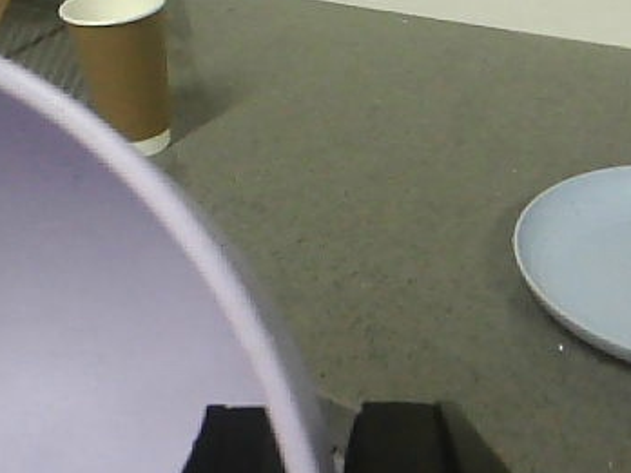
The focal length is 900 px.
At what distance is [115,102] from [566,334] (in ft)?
1.422

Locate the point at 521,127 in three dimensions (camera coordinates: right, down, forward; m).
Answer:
(0.186, -0.098, 0.807)

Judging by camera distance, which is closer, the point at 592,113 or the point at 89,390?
the point at 89,390

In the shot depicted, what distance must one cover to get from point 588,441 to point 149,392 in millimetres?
395

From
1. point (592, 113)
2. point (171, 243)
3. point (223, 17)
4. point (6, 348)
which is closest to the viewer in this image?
point (171, 243)

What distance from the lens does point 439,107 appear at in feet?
2.801

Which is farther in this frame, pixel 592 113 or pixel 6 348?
pixel 592 113

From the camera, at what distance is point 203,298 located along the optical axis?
0.463ft

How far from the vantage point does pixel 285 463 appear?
3.70 inches

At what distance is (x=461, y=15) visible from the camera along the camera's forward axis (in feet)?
3.413

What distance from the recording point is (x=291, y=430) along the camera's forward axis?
94 mm

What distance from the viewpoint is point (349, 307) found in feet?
2.004

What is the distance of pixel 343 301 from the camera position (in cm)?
61.5

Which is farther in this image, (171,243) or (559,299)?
(559,299)

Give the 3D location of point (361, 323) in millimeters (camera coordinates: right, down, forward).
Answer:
(31, 58, 595)

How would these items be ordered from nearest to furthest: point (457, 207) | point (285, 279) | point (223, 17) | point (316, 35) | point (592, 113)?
point (285, 279) < point (457, 207) < point (592, 113) < point (316, 35) < point (223, 17)

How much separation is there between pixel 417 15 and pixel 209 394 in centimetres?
97.6

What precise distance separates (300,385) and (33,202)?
0.066 m

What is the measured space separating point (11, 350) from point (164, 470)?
0.114ft

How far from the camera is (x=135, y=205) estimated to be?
0.139 meters

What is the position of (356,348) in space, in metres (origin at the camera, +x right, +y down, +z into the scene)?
(0.026, 0.072, 0.573)

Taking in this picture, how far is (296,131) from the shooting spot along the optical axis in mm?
836

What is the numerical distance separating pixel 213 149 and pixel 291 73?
0.571 feet
